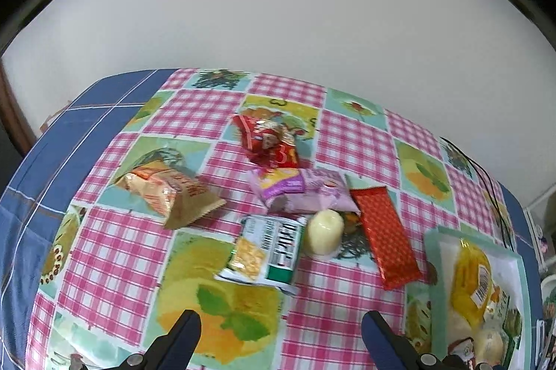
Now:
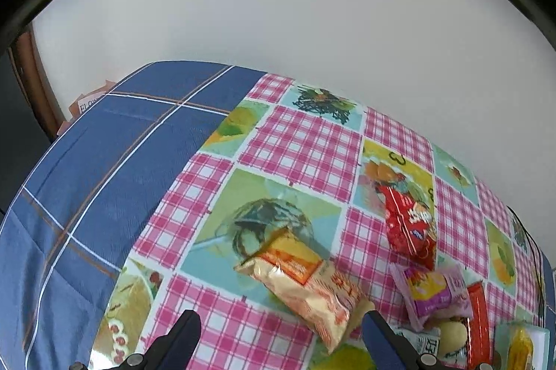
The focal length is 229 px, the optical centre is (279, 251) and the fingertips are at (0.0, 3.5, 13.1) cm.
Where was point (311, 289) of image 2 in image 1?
[151, 181]
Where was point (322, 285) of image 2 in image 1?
[159, 177]
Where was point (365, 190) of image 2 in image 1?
[236, 128]
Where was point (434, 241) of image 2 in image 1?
[292, 147]
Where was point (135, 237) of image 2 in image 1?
[75, 192]
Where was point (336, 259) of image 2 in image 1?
[200, 177]
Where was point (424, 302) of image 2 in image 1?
[268, 189]
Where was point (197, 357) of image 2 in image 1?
[98, 256]
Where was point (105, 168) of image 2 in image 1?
[61, 159]
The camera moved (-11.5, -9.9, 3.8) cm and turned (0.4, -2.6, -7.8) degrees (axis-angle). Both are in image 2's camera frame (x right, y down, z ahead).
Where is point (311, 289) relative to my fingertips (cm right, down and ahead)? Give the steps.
In image 1: (151, 181)
Lens distortion: too large to triangulate
Depth by eye ≈ 14.1 cm
Right of the camera = (x − centre x) × depth / focal length = (311 − 279) × 14.1 / 229 = 2.0 cm
Down from the camera = (y − centre y) × depth / focal length = (289 − 251) × 14.1 / 229 = 2.3 cm
Offset = (right, down, depth) − fingertips = (2.0, 2.3, 14.1) − (0.0, 3.5, 13.1) = (2.0, -1.2, 1.0) cm
Between the fingers? maybe
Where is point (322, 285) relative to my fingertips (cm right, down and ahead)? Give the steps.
In image 1: (159, 177)
Lens distortion: too large to triangulate
Depth by eye ≈ 14.2 cm
Right of the camera = (x − centre x) × depth / focal length = (322 − 279) × 14.2 / 229 = 2.7 cm
Down from the camera = (y − centre y) × depth / focal length = (285 − 251) × 14.2 / 229 = 2.1 cm
Offset = (right, down, depth) − fingertips = (2.7, 2.1, 14.2) − (0.0, 3.5, 13.1) = (2.7, -1.4, 1.1) cm
Between the fingers? maybe
